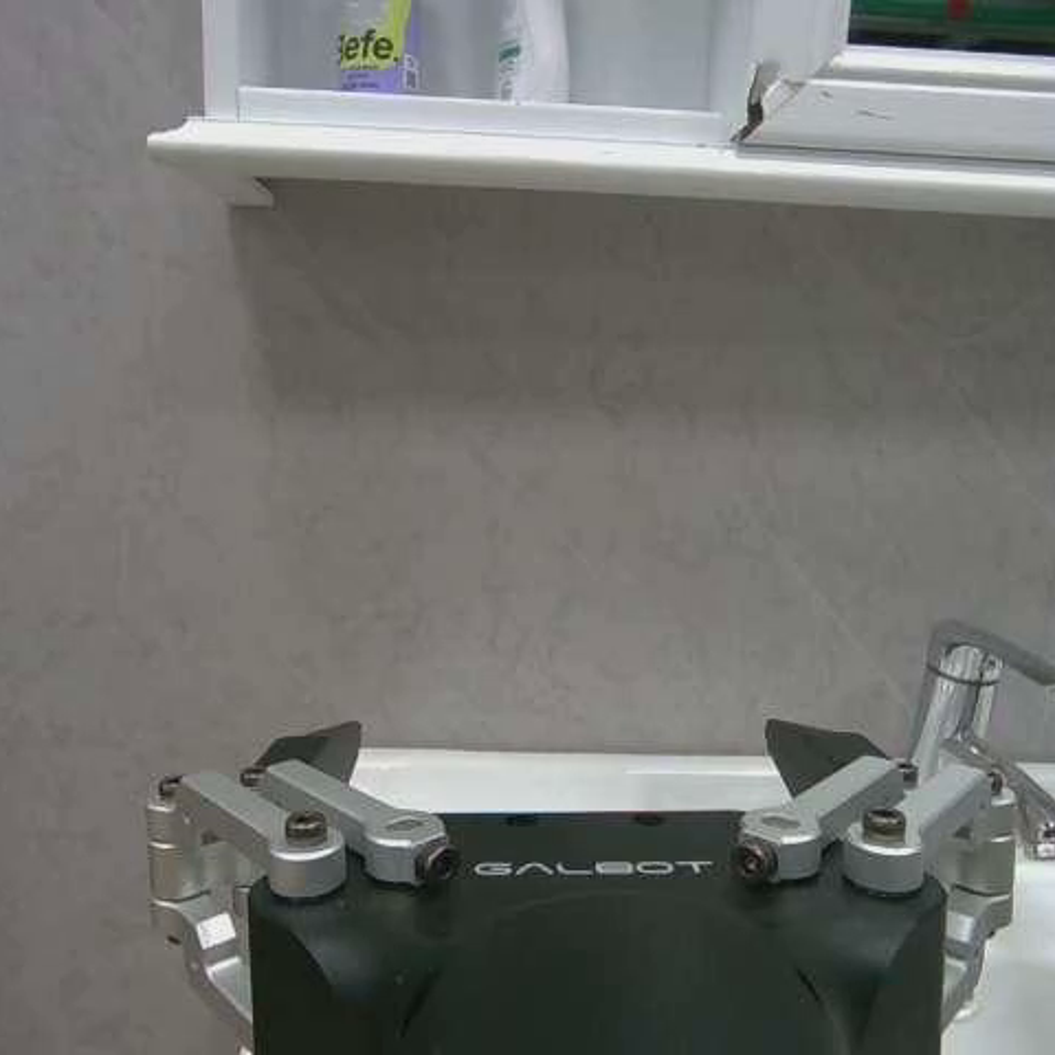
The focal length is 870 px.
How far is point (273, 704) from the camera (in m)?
0.610
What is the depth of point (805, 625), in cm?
61.1
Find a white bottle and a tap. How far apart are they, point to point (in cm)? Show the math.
White bottle: at (532, 49), depth ≈ 48.0 cm
Tap: at (968, 658), depth ≈ 51.6 cm
Difference across the image ≈ 43.3 cm
Depth difference = 51.6 - 48.0 = 3.6 cm
Straight-line distance = √(difference across the image² + depth difference²) = √(43.3² + 3.6²) = 43.4 cm
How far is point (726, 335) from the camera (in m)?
0.568
